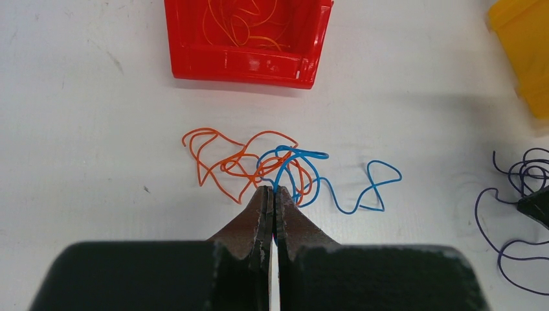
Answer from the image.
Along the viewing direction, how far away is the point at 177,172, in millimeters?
244 mm

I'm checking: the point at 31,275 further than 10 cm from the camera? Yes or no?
yes

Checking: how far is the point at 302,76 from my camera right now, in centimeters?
24.2 cm

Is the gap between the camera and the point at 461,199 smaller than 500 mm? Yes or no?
yes

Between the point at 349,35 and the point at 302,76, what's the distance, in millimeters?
109 mm

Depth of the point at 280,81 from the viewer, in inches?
9.6 in

